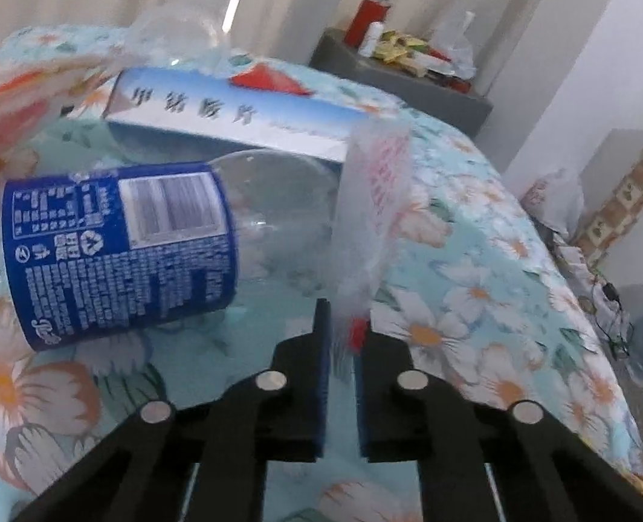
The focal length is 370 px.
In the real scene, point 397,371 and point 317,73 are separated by 404 millimeters, point to point.
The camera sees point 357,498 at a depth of 122 millimeters.
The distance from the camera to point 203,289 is 122 millimeters.
